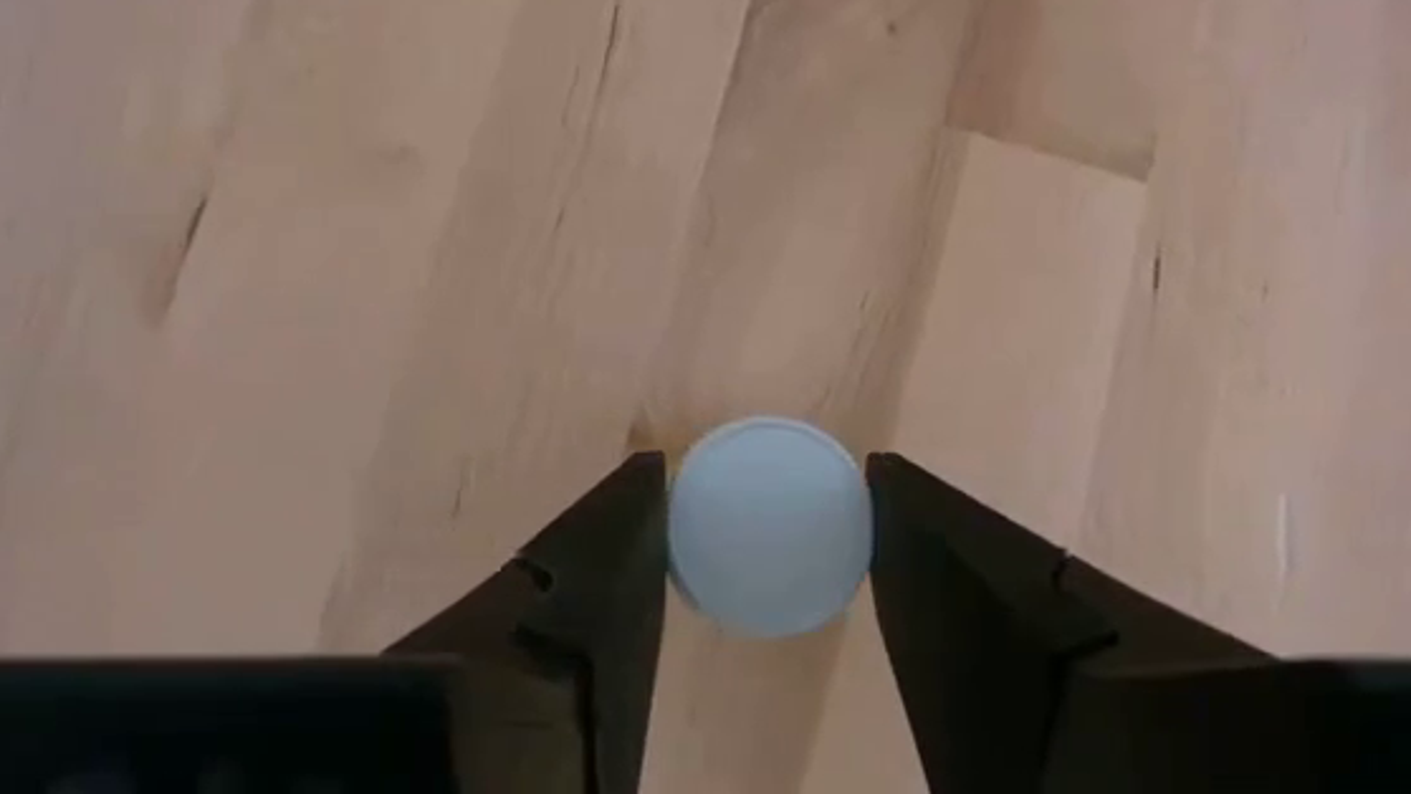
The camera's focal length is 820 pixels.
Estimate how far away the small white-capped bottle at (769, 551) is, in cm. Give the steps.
True span ≈ 2.6 cm
Endpoints: (769, 418), (769, 638)
Span in pixels = 638 − 418 = 220 px
Distance = focal length × true span / span in pixels = 820 × 2.6 / 220 = 9.7 cm
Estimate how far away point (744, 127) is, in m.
0.17
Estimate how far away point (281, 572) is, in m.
0.15
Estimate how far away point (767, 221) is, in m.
0.17
